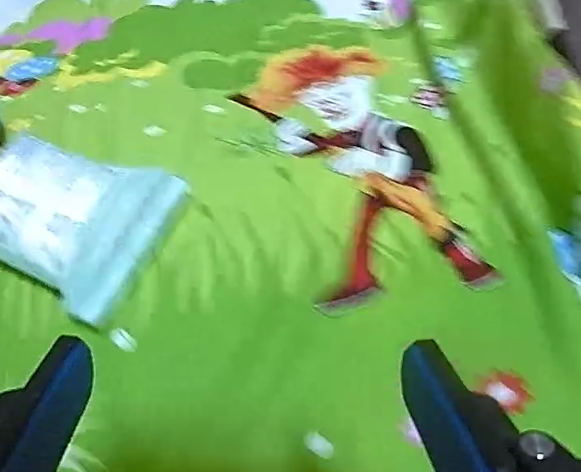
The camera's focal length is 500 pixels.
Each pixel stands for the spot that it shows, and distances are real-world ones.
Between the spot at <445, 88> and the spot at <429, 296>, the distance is 19.0 cm.
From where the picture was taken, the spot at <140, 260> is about 27.7 cm away.
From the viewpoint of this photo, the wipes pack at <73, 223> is 25.6 cm away.
